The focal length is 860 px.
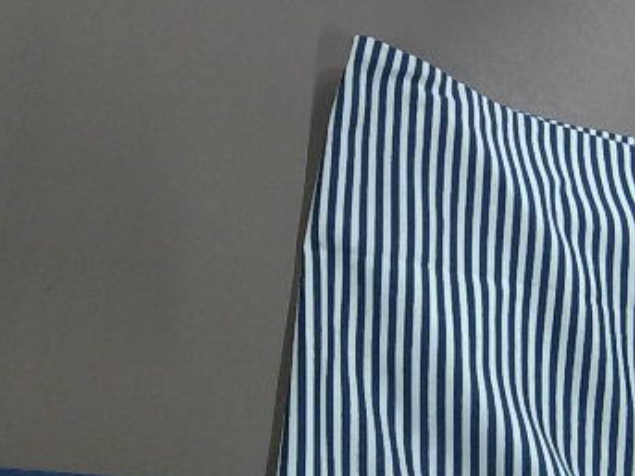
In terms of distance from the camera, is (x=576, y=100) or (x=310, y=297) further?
(x=576, y=100)

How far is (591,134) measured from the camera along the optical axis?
1.213ft

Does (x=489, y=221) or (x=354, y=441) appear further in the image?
(x=489, y=221)

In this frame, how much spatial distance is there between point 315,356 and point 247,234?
0.173 ft

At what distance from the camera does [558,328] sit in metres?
0.341

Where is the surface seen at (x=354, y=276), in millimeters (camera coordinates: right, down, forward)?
(14, 15, 330)

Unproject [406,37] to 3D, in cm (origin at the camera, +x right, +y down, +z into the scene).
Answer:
(3.8, -8.6, 36.6)

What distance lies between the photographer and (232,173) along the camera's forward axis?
1.099ft

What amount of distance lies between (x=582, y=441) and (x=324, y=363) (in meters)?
0.104

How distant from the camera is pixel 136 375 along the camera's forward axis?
30.8 cm

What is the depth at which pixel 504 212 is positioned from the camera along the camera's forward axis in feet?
1.129

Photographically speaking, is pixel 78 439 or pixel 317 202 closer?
pixel 78 439

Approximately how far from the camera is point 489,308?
0.335m

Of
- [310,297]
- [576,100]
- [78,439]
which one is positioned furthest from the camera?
[576,100]

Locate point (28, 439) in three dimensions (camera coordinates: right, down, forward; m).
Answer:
(-0.096, 0.067, 0.296)

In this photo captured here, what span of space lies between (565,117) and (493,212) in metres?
0.063

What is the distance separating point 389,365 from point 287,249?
0.058 m

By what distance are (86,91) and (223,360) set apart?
0.379 ft

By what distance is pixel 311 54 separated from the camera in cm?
35.6

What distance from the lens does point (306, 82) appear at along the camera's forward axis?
1.154 ft

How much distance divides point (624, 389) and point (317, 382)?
12.3 cm

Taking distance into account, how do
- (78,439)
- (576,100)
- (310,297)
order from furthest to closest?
(576,100)
(310,297)
(78,439)

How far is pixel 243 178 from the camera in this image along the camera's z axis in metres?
0.335
